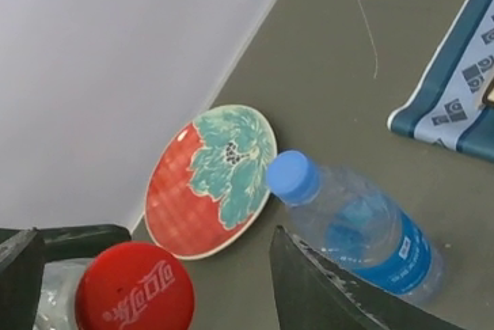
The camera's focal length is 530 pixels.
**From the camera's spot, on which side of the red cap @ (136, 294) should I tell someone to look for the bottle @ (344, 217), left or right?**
right

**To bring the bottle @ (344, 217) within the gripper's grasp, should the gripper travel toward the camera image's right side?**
yes

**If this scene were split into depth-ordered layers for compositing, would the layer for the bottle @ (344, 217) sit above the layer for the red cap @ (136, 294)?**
no

